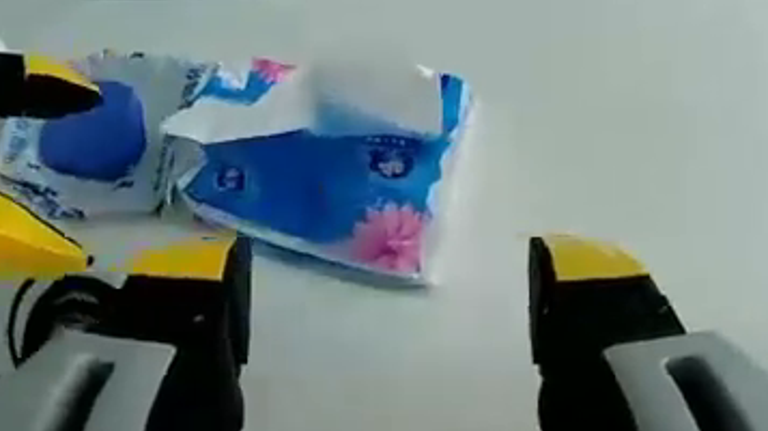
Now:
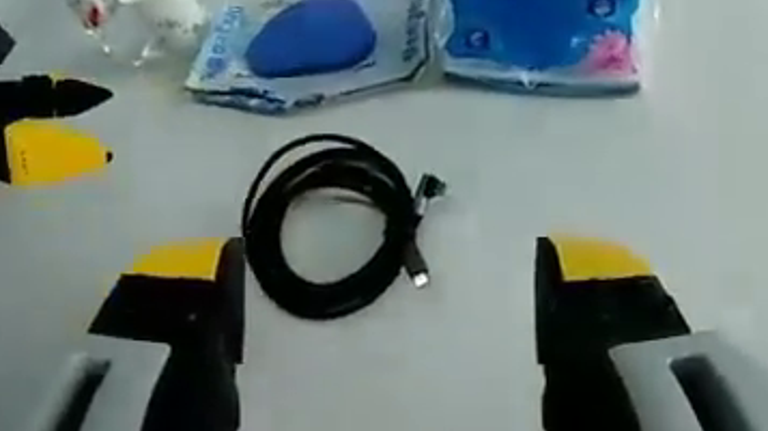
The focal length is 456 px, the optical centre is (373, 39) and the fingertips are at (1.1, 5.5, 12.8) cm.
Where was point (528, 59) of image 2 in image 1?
[291, 217]
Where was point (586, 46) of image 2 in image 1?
[361, 221]
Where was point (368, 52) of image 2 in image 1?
[132, 164]
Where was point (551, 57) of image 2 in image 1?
[321, 220]
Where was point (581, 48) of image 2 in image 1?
[357, 221]
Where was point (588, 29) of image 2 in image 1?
[367, 196]
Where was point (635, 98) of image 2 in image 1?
[425, 295]
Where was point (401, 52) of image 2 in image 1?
[153, 179]
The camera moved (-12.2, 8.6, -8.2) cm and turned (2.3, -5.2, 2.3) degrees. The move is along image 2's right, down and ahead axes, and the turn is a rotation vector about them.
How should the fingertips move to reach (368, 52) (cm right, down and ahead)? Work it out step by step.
Same point in image 1: (132, 164)
Lens distortion: too large to triangulate
Estimated depth ≈ 35.1 cm
Right of the camera = (x − centre x) × depth ÷ focal length = (368 − 373) × 35.1 ÷ 456 = -0.4 cm
Down from the camera = (y − centre y) × depth ÷ focal length = (52 − 39) × 35.1 ÷ 456 = 1.0 cm
Offset = (right, down, depth) − fingertips = (-0.4, 1.0, 35.1) − (1.1, 5.5, 12.8) = (-1.5, -4.5, 22.3) cm
Is that point where the fingertips would close? no
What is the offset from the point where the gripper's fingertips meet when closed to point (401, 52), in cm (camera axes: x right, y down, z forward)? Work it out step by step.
Same point in image 1: (153, 179)
Lens distortion: too large to triangulate
Estimated depth ≈ 34.2 cm
Right of the camera = (x − centre x) × depth ÷ focal length = (401 − 373) × 34.2 ÷ 456 = 2.1 cm
Down from the camera = (y − centre y) × depth ÷ focal length = (52 − 39) × 34.2 ÷ 456 = 1.0 cm
Offset = (right, down, depth) − fingertips = (2.1, 1.0, 34.2) − (1.1, 5.5, 12.8) = (1.0, -4.5, 21.4) cm
Is that point where the fingertips would close? no
